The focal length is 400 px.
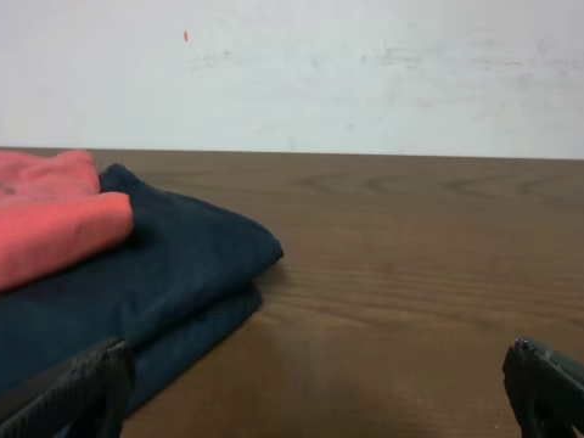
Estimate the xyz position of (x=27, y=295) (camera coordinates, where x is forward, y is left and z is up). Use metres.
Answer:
(0.232, 0.148, -0.043)

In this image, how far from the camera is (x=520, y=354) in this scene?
87 millimetres

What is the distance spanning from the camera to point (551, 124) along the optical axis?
1.817ft

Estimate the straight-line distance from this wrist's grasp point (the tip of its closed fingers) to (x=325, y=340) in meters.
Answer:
0.220

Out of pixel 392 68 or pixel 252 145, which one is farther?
pixel 252 145

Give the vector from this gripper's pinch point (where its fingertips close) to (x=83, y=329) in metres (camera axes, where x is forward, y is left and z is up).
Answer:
(0.130, 0.121, -0.027)

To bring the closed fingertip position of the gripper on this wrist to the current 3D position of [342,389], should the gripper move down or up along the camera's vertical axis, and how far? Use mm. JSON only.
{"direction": "down", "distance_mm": 84}

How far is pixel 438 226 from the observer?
0.435 meters

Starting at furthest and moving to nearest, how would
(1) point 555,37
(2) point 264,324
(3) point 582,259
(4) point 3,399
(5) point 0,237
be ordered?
(1) point 555,37
(3) point 582,259
(2) point 264,324
(5) point 0,237
(4) point 3,399

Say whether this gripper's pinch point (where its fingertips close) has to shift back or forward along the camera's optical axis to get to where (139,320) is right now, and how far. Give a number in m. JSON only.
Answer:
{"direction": "forward", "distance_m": 0.145}

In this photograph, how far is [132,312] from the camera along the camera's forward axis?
0.787 ft

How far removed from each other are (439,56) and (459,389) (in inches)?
17.23

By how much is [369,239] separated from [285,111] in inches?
10.38

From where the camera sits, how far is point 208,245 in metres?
0.282

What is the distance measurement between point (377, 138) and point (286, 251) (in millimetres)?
280

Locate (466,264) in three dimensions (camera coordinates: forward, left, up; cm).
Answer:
(37.7, -17.2, -4.5)

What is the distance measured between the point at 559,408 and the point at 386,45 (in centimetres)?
53.3

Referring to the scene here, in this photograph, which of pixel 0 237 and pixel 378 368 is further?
pixel 378 368

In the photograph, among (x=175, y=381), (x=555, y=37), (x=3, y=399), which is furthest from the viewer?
(x=555, y=37)

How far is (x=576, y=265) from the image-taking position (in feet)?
1.209

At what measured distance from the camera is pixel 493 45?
51.0 centimetres

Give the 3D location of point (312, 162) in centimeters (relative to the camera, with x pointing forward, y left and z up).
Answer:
(58.5, -3.1, 8.4)

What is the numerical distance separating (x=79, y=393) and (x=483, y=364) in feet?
0.926

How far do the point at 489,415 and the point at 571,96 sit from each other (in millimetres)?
496

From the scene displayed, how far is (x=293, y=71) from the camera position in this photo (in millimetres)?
556

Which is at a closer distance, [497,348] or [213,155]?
[497,348]

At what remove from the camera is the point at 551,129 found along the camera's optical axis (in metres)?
0.558
